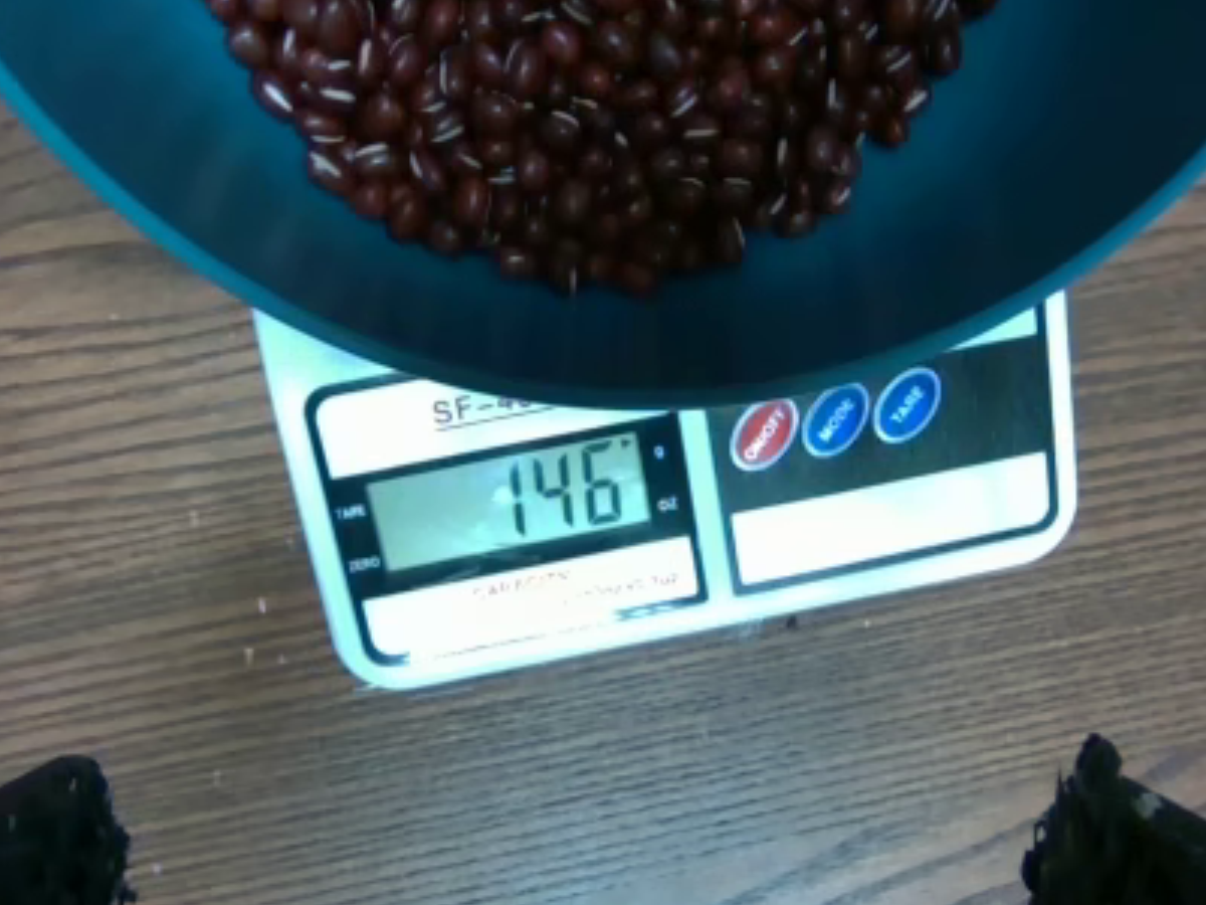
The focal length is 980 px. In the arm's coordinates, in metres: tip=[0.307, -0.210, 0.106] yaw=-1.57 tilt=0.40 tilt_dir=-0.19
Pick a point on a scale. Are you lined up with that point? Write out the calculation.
Scale: at (532, 532)
Where the gripper would land: (556, 607)
Gap right in the picture: about -0.005 m
Gap up in the picture: about 0.015 m
Picture right, in the arm's axes = (cos(yaw), sin(yaw)) = (cos(-1.57), sin(-1.57)) = (0.001, -1.000)
Picture up, in the arm's axes = (-sin(yaw), cos(yaw)) = (1.000, 0.001)
Move = gap right * picture right + gap up * picture up = -0.005 * (0.001, -1.000) + 0.015 * (1.000, 0.001) = (0.015, 0.005) m
Target = tip + move = (0.307, -0.210) + (0.015, 0.005) = (0.322, -0.205) m
Length of the move = sqrt(0.015^2 + 0.005^2) = 0.016 m
Lined up (within 0.02 m)? 0.016 < 0.02, so yes
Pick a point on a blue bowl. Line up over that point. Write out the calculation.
Blue bowl: at (1144, 40)
Where the gripper would land: (556, 607)
Gap right in the picture: about 0.072 m
Gap up in the picture: about 0.087 m
Picture right, in the arm's axes = (cos(yaw), sin(yaw)) = (cos(-1.57), sin(-1.57)) = (0.001, -1.000)
Picture up, in the arm's axes = (-sin(yaw), cos(yaw)) = (1.000, 0.001)
Move = gap right * picture right + gap up * picture up = 0.072 * (0.001, -1.000) + 0.087 * (1.000, 0.001) = (0.087, -0.072) m
Target = tip + move = (0.307, -0.210) + (0.087, -0.072) = (0.394, -0.282) m
Length of the move = sqrt(0.087^2 + (-0.072)^2) = 0.113 m
Already lined up (within 0.02 m)? 0.113 >= 0.02, so no
